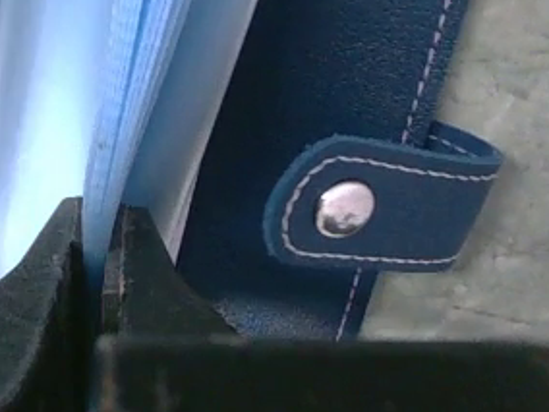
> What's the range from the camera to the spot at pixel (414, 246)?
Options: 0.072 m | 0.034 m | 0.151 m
0.151 m
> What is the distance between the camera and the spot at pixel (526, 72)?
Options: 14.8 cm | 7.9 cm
14.8 cm
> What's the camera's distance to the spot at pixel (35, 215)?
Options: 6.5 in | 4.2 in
6.5 in
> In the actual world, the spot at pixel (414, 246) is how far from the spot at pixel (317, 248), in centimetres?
1.7 cm
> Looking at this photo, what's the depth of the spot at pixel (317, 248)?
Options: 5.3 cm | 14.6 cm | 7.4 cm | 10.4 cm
14.6 cm
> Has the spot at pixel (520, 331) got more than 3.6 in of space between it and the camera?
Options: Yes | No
Yes
